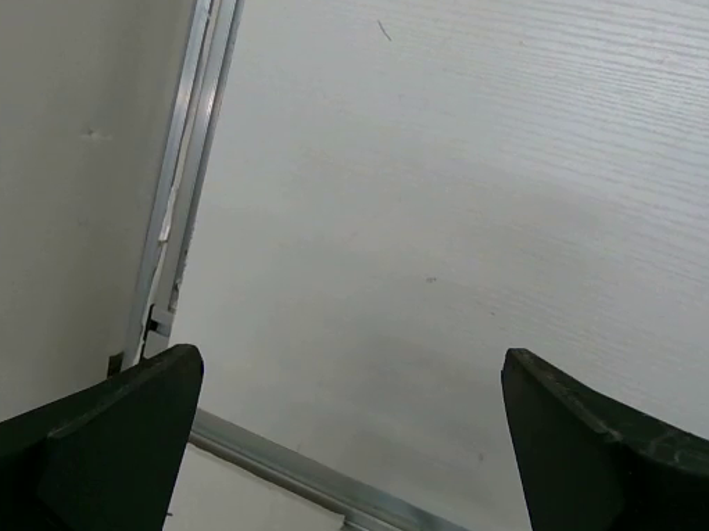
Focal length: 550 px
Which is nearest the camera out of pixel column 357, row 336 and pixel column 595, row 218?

pixel column 595, row 218

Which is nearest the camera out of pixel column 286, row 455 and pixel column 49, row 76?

pixel column 49, row 76

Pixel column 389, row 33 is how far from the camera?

30.6 centimeters

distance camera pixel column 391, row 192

31.0 centimeters

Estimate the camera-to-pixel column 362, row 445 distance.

31.9 centimeters

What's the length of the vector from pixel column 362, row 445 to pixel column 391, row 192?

15.0 centimeters

